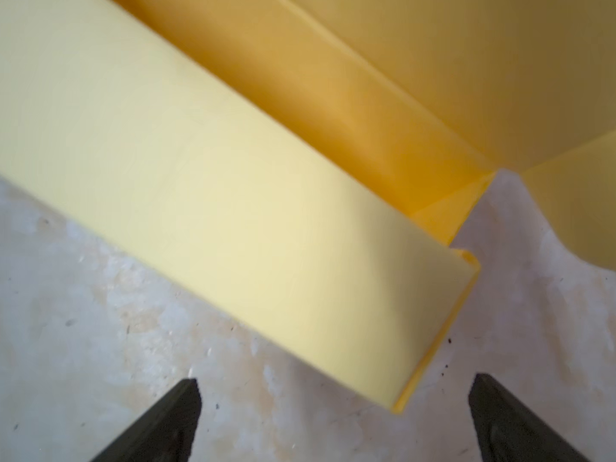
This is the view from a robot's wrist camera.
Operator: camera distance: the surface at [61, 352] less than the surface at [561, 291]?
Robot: yes
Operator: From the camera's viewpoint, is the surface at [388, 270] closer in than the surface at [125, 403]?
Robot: yes
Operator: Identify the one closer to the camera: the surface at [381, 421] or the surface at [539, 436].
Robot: the surface at [539, 436]
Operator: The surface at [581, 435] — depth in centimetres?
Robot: around 18.3 cm
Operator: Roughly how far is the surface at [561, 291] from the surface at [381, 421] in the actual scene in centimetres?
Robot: around 14.9 cm
